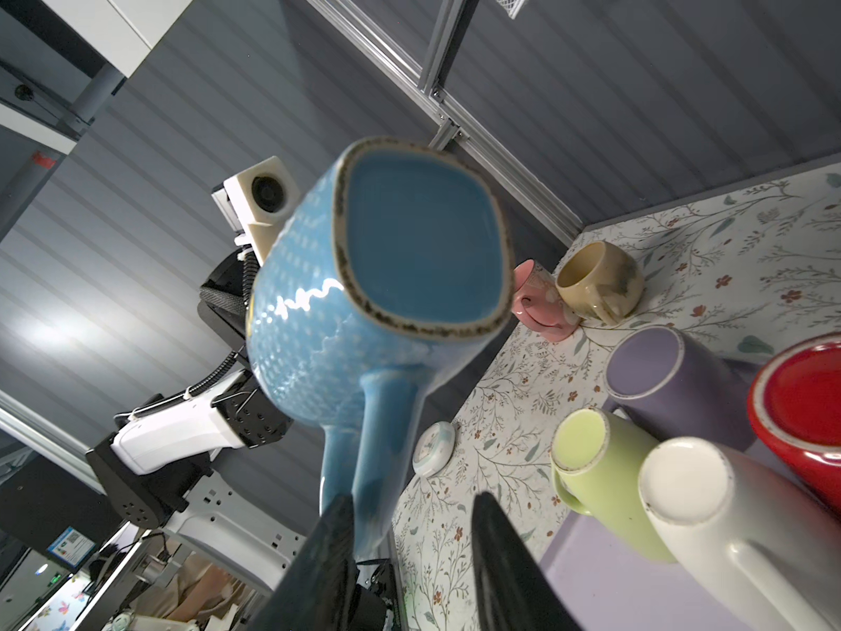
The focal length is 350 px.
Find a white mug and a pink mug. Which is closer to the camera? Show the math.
White mug: at (755, 540), depth: about 17.6 cm
Pink mug: at (542, 309), depth: about 56.3 cm
Compare the depths: 17.6 < 56.3
Answer: white mug
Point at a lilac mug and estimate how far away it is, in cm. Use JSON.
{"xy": [675, 386], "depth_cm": 27.1}
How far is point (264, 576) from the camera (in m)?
0.462
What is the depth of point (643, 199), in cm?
65.4
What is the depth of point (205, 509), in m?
0.447
